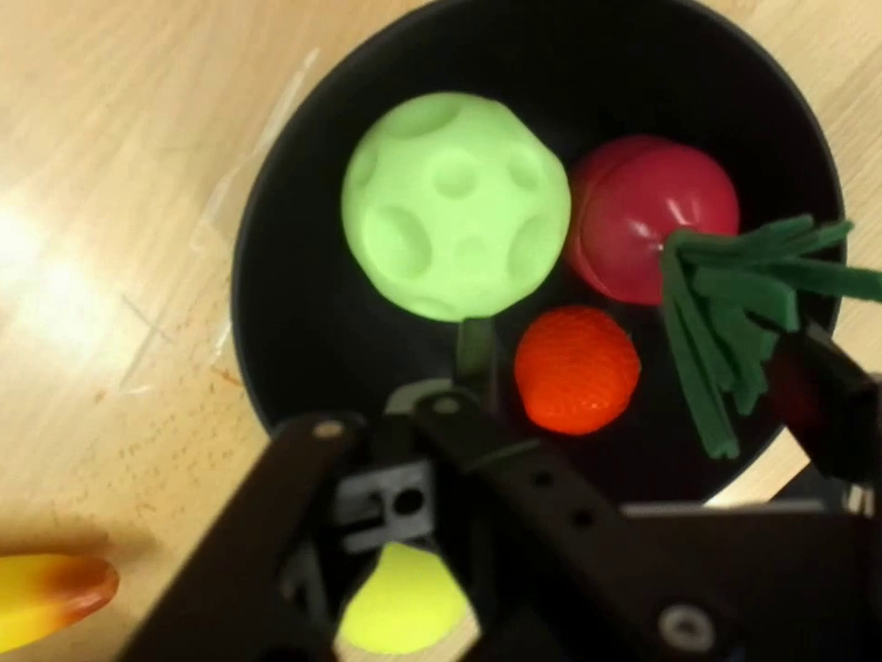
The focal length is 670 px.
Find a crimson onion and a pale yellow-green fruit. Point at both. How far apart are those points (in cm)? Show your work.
Crimson onion: at (655, 212), depth ≈ 18.7 cm
Pale yellow-green fruit: at (457, 208), depth ≈ 17.0 cm
Offset in the image plane ≈ 5.3 cm
Depth offset = 18.7 - 17.0 = 1.7 cm
Total distance = sqrt(offset in the image plane^2 + depth offset^2) = sqrt(5.3^2 + 1.7^2) = 5.6 cm
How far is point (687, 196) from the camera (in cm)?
18.7
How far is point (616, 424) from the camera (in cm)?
25.3
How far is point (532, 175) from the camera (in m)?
0.181
